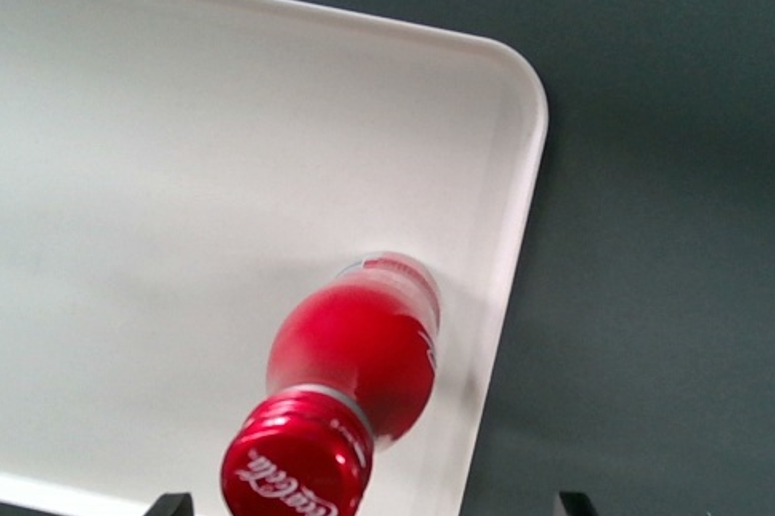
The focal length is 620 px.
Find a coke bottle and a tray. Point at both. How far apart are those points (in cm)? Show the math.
Coke bottle: at (357, 358), depth ≈ 16.6 cm
Tray: at (130, 213), depth ≈ 30.2 cm
Offset in the image plane ≈ 13.5 cm
Depth offset = 30.2 − 16.6 = 13.6 cm
Total distance = √(offset in the image plane² + depth offset²) = √(13.5² + 13.6²) = 19.2 cm
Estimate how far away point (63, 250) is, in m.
0.306
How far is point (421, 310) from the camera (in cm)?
21.4
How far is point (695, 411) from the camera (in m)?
0.308
